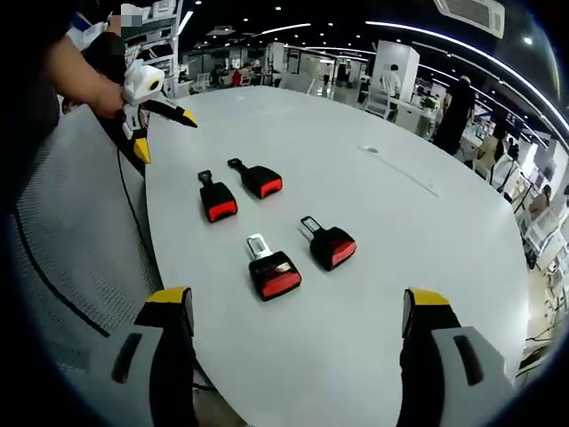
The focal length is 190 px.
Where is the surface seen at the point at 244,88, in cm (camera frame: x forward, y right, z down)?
(118.4, -35.6, -95.3)

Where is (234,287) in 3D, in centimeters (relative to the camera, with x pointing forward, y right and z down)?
(20.4, -6.7, 8.8)

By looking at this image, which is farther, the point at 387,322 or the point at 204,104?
the point at 204,104

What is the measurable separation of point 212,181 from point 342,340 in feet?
1.133

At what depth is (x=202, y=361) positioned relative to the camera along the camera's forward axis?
0.432ft

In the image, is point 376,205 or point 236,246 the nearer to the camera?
point 236,246

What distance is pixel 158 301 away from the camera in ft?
0.250

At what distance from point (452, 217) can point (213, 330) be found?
0.566 meters

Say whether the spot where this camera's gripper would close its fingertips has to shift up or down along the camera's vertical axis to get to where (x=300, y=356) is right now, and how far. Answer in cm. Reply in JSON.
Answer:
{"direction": "down", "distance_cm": 8.5}

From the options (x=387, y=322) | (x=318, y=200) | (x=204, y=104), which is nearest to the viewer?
(x=387, y=322)

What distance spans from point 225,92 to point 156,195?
1.088 metres

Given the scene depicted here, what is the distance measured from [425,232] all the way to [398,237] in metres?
0.084

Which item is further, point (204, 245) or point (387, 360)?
point (204, 245)

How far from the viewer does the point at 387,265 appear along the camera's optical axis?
24.8 centimetres

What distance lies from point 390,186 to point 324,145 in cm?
22.6

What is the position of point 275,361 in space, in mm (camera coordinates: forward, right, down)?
(146, -16, 149)

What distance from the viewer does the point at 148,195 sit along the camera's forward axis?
30.1 cm

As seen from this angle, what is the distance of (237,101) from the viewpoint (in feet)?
2.747

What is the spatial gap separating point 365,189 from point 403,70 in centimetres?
411.6

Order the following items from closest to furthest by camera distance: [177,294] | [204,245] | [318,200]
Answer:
[177,294] → [204,245] → [318,200]

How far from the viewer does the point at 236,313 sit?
181 millimetres

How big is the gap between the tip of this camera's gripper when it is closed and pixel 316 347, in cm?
9.0

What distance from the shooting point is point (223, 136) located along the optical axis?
51.1 centimetres

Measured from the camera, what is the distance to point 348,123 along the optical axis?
0.738 metres

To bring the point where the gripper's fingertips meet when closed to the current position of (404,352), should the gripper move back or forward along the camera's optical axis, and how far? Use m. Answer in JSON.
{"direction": "back", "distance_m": 0.065}

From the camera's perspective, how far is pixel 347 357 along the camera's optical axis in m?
0.153

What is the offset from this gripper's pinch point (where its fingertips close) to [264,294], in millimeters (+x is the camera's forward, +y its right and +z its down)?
(67, -33, 28)
